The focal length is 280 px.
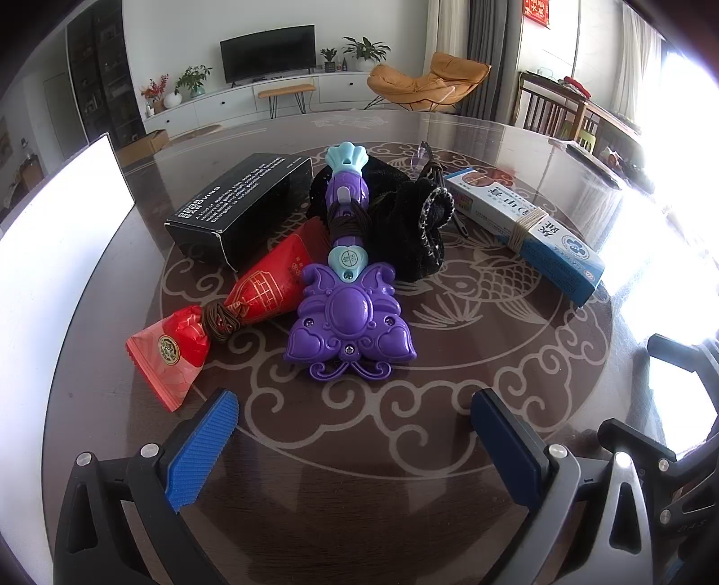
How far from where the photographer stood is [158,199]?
0.778 feet

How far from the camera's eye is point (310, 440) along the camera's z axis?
0.106 meters

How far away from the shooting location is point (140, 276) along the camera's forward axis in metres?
0.165

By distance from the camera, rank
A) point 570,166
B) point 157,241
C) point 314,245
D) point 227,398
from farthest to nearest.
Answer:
1. point 570,166
2. point 157,241
3. point 314,245
4. point 227,398

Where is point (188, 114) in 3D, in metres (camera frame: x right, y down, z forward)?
(-1.603, -1.918, 1.813)

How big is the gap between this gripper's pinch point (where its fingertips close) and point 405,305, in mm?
51

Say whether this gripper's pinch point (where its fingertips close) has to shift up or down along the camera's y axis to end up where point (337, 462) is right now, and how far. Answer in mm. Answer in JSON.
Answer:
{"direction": "down", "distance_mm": 27}

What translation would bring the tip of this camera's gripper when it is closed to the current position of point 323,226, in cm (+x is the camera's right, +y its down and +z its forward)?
(-1.6, -8.2, 1.6)

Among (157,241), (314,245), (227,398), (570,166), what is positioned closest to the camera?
(227,398)

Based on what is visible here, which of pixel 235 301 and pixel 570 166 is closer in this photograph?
pixel 235 301

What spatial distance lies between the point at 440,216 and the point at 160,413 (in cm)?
16.9

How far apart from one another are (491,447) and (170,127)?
319.5cm

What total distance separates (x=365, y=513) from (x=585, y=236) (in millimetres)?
300

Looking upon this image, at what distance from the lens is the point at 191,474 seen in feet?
0.217

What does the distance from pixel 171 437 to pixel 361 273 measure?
4.03 inches

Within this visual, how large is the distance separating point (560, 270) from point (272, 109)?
9.068 ft

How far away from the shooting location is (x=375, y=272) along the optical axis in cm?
12.5

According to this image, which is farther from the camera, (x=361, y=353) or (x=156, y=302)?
(x=156, y=302)

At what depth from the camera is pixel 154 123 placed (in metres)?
1.749

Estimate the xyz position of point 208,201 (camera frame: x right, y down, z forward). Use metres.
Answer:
(-0.095, -0.073, 0.154)

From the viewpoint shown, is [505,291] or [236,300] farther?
[505,291]

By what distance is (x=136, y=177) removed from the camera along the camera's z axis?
0.987 feet

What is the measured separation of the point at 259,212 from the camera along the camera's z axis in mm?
158

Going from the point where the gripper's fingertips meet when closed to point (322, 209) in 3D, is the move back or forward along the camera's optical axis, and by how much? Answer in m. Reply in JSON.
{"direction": "forward", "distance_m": 0.027}

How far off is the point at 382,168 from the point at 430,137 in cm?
24.1

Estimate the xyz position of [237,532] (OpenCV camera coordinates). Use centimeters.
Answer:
(-4.7, 9.1, 8.0)

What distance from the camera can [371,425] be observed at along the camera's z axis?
111mm
